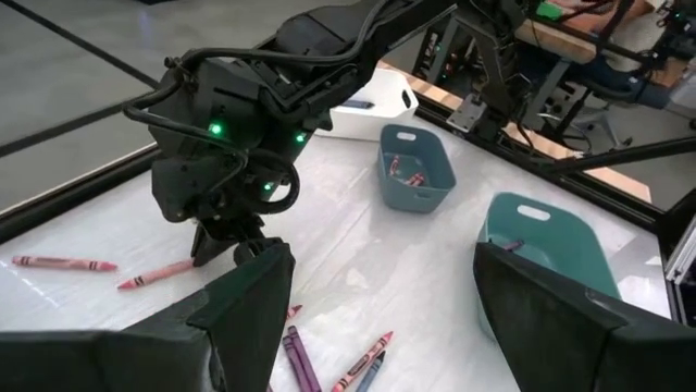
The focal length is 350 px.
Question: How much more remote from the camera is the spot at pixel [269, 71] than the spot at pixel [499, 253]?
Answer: approx. 0.168 m

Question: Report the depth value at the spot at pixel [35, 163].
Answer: approx. 1.337 m

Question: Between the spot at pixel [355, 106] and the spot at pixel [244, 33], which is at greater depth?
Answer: the spot at pixel [244, 33]

